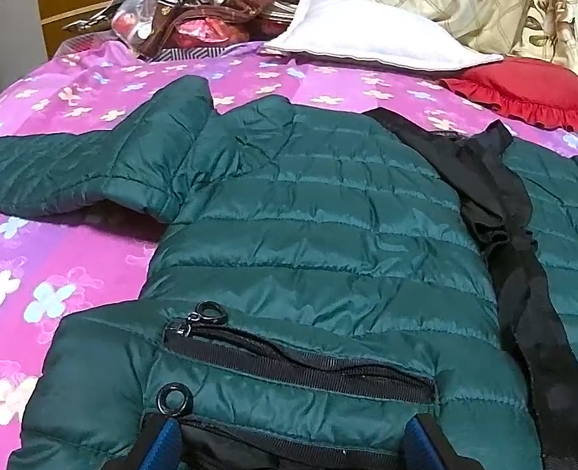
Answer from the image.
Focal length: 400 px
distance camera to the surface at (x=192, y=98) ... 0.324 m
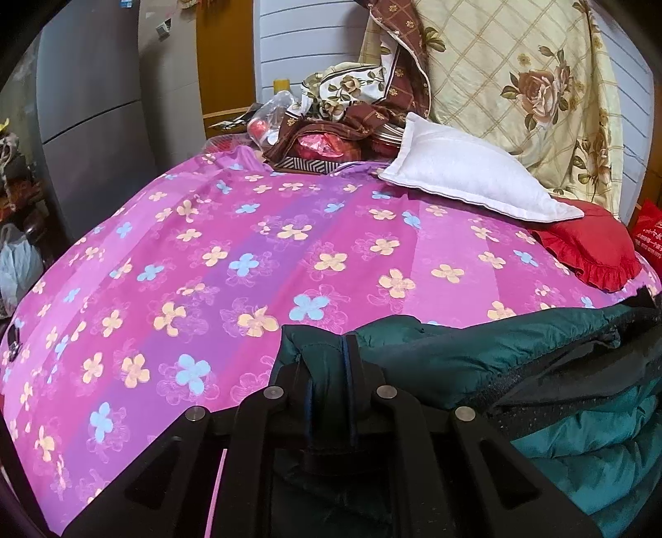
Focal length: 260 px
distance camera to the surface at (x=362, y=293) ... 0.267 m
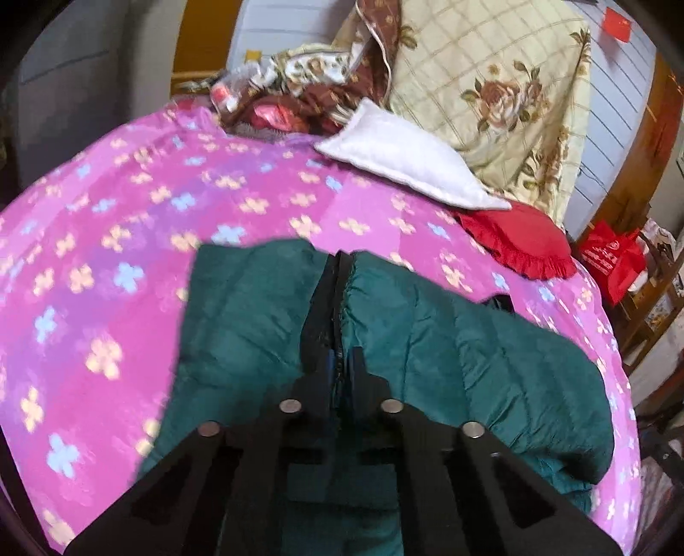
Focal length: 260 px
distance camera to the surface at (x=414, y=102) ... 0.690 m
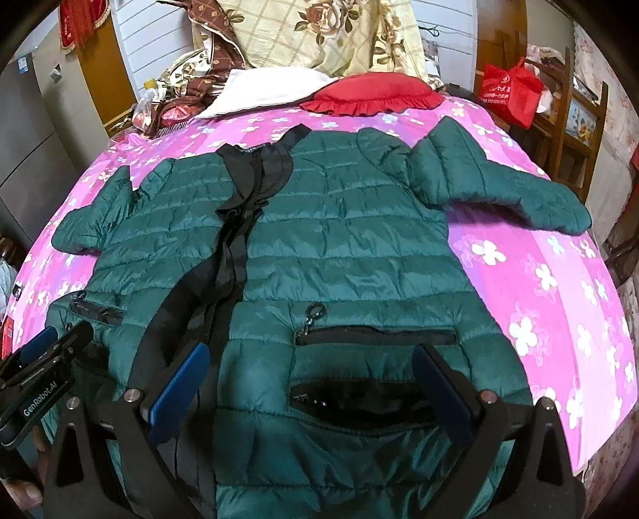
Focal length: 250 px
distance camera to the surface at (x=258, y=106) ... 0.581 m
